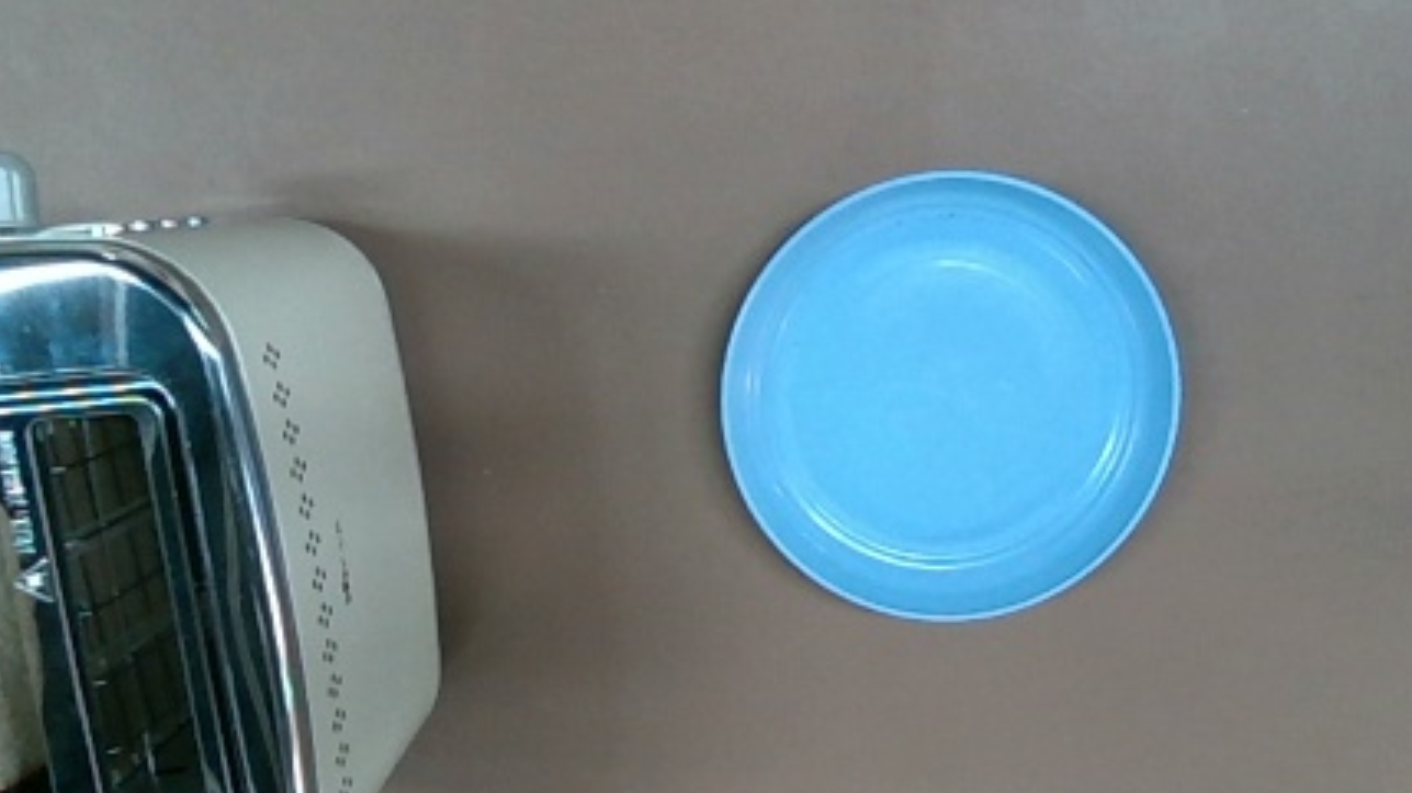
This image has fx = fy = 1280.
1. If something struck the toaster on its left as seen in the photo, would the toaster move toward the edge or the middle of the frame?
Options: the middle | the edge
the middle
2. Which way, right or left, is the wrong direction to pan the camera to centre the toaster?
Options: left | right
right
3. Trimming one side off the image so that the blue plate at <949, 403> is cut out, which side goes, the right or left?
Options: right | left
right
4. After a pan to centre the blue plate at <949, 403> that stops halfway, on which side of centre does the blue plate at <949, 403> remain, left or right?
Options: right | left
right
